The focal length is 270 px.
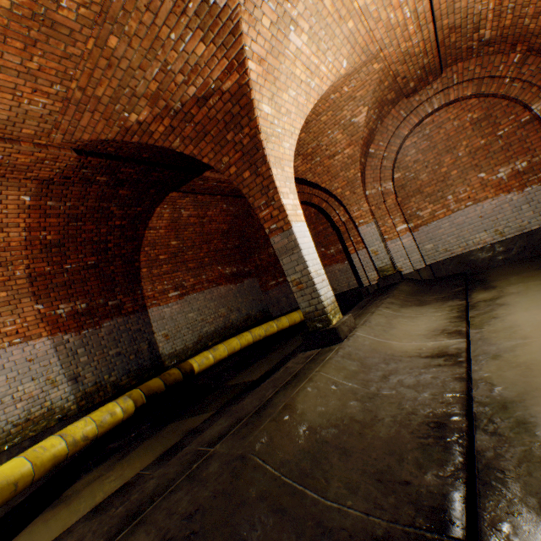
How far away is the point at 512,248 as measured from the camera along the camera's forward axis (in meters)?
6.50

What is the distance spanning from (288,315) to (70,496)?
637 cm

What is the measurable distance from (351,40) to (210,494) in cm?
602

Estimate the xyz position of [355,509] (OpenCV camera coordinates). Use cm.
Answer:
(48, 136, 154)

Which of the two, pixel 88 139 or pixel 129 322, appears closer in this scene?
pixel 88 139

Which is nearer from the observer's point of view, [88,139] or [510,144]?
[88,139]

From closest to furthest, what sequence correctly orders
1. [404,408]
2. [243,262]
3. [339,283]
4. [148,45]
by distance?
[404,408]
[148,45]
[339,283]
[243,262]

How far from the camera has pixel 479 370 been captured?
2.70 metres

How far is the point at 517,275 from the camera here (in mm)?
5297

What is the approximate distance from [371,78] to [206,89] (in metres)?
3.87

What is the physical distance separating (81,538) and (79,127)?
186 inches

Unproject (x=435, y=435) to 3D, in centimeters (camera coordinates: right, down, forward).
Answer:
(116, 116, 190)

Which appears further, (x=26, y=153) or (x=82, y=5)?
(x=26, y=153)

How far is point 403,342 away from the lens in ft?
12.0

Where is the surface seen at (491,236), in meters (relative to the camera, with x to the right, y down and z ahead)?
(5.52, -0.86, 6.76)

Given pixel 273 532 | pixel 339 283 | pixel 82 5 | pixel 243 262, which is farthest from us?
pixel 243 262

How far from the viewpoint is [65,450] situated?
393 centimetres

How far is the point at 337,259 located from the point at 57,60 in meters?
8.23

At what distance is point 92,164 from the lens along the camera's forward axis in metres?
4.74

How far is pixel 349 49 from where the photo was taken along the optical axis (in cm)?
450

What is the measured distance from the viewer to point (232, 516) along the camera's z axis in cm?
157

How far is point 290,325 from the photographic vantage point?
8.76 meters

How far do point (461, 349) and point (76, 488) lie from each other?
529 centimetres
